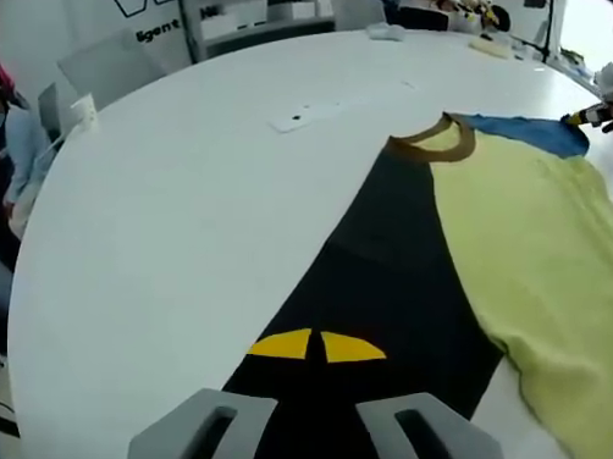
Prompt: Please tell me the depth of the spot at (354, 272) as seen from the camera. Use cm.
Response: 16.6

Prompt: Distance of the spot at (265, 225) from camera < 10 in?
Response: Yes

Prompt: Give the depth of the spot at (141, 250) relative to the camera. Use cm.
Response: 19.5

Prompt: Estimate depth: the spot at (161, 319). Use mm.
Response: 156

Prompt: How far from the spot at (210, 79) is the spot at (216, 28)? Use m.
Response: 1.426

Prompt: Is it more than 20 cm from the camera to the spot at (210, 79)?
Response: Yes

